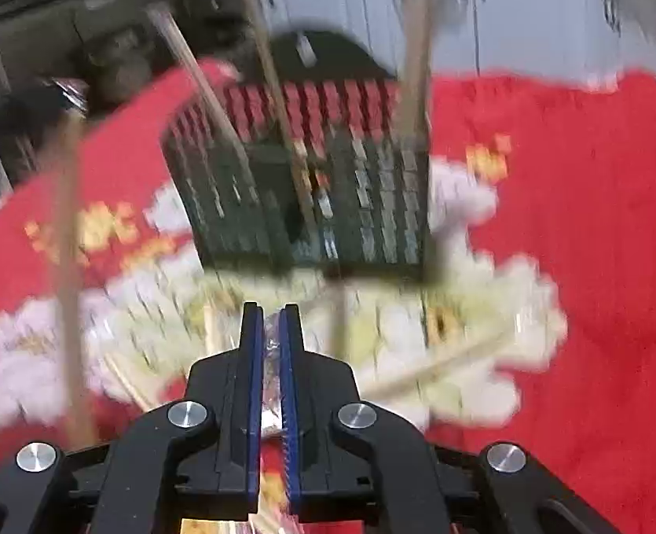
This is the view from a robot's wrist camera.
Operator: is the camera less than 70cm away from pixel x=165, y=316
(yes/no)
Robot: Yes.
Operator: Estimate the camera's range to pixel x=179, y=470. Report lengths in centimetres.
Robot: 7cm.
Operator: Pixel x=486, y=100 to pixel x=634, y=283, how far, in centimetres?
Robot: 33cm.
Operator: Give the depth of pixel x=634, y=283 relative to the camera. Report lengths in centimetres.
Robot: 28cm.
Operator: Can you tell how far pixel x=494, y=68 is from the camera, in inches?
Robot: 62in.
